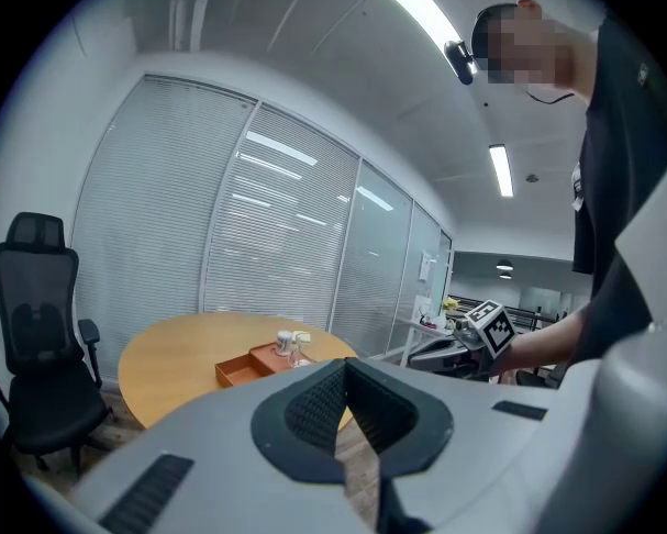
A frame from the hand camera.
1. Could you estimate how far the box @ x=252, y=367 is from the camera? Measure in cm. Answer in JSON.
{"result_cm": 48.5}
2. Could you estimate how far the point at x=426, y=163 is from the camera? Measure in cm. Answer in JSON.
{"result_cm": 232.6}
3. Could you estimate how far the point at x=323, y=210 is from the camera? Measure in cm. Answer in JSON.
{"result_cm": 141.5}
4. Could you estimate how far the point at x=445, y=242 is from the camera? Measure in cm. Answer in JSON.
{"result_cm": 304.1}
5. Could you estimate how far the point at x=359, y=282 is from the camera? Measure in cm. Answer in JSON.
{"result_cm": 171.9}
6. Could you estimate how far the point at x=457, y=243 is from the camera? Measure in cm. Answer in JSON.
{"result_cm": 321.0}
